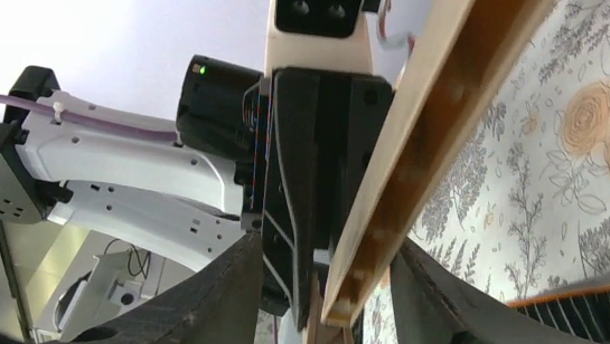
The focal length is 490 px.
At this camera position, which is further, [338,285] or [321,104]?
[321,104]

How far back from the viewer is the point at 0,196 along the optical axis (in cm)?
41.9

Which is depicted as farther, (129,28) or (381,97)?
(129,28)

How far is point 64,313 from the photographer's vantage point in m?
0.772

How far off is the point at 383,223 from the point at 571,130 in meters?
0.189

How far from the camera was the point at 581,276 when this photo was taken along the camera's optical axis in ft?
0.708

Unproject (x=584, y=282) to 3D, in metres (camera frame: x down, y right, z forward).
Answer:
(0.050, 0.128, 0.213)

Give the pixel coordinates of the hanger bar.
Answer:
(442,111)

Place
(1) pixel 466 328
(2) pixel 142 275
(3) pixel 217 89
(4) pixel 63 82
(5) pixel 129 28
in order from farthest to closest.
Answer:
(2) pixel 142 275, (4) pixel 63 82, (5) pixel 129 28, (3) pixel 217 89, (1) pixel 466 328

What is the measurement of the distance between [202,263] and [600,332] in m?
0.397

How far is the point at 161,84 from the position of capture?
2.594 ft

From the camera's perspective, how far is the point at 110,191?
0.471 m

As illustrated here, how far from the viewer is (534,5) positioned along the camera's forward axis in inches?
2.68

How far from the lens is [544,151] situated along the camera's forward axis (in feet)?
0.892

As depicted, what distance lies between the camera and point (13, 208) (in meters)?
0.432

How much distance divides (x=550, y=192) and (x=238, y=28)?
1.802 ft

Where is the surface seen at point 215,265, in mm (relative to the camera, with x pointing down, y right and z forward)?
(21, -20, 109)

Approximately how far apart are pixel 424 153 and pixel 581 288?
16.6 cm
